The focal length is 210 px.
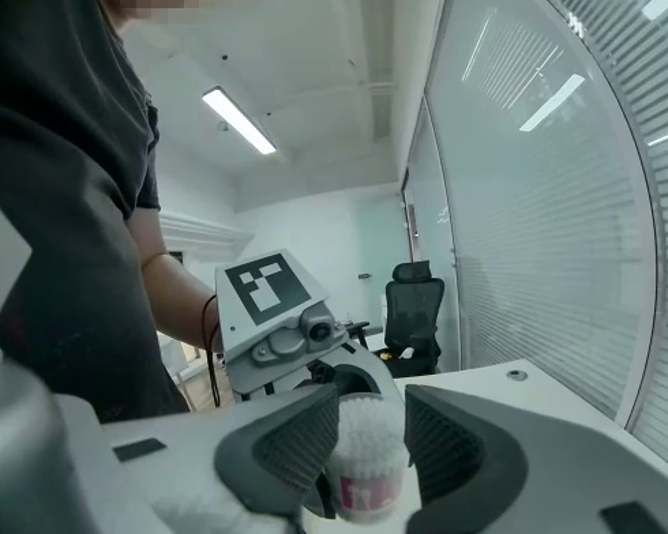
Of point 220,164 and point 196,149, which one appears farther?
point 220,164

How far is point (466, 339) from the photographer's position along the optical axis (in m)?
1.04

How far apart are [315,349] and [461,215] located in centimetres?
115.2

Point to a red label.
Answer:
(361, 488)

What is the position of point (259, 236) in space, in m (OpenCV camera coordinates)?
(-1.353, -0.559, 3.747)

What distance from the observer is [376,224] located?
3242 millimetres

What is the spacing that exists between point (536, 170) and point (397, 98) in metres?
2.40

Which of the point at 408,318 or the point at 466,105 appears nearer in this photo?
the point at 466,105

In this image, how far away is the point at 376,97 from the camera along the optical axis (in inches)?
96.31

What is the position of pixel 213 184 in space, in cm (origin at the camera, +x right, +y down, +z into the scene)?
(-211.4, -142.5, 334.7)

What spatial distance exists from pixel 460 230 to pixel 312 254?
8.767 feet

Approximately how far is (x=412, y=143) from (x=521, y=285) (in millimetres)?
1874

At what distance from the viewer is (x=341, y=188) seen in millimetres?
3393

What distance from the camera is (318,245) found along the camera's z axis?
346.8cm

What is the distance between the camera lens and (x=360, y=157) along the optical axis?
333.1 cm

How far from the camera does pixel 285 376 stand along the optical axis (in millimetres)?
146

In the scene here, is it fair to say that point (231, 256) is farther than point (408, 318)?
Yes

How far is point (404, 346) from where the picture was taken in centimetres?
145.0
